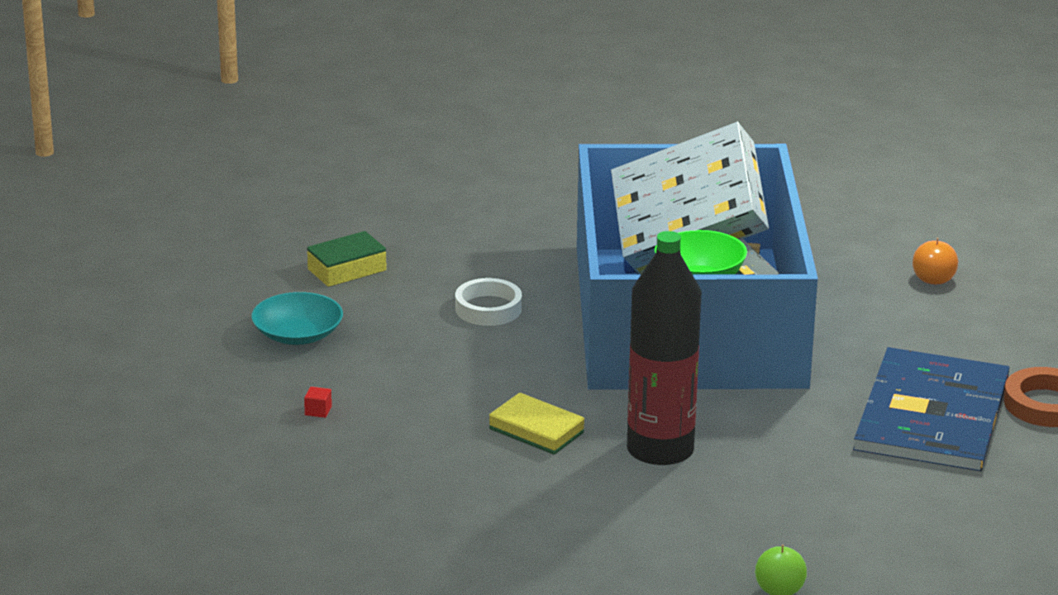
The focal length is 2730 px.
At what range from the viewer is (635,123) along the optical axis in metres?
4.383

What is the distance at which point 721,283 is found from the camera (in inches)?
141.47

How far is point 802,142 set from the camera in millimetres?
4329

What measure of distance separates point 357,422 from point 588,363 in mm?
323

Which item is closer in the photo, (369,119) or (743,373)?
(743,373)

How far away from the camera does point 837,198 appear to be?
4.162m

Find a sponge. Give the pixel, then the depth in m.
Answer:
(346,259), 3.902 m

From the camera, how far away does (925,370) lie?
3.687 m

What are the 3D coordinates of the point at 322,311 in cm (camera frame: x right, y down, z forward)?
(-28.9, 2.0, 381.7)

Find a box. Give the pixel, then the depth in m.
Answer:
(689, 192), 3.794 m

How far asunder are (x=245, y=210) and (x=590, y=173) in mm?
545

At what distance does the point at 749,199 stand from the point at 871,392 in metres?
0.320

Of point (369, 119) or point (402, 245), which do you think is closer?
point (402, 245)

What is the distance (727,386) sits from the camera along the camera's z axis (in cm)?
367.3

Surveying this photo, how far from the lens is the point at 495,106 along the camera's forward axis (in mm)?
4434

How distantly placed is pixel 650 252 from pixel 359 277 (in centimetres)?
43.5

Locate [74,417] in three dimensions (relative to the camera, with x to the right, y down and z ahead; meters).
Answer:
(-0.599, 0.159, 3.595)

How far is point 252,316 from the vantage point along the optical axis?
12.368ft

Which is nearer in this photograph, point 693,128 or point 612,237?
point 612,237
